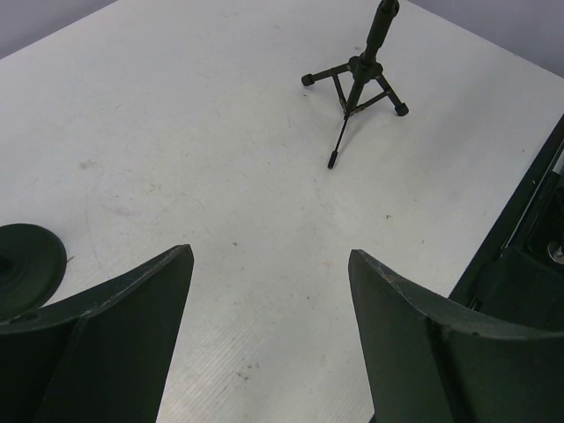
Give the depth of pixel <308, 353> relative to the camera. Measure in inches.
=> 13.8 inches
How far does pixel <173, 205> sit from pixel <555, 247> in inches?
=> 18.3 inches
what depth is pixel <173, 205> at
Measure in inches.
=> 16.6 inches
At what distance from the camera does pixel <152, 275> appear in inches?
=> 4.3 inches
What's the camera depth reading for pixel <125, 144> in inches?
=> 18.1 inches
What's the distance from my viewpoint to pixel <424, 66> in inches?
=> 22.1 inches
Find the real distance, not the image one, between pixel <152, 275> and pixel <338, 224>. Measure in inches.
=> 13.1 inches
depth of pixel <338, 224>
Measure in inches.
=> 16.6 inches
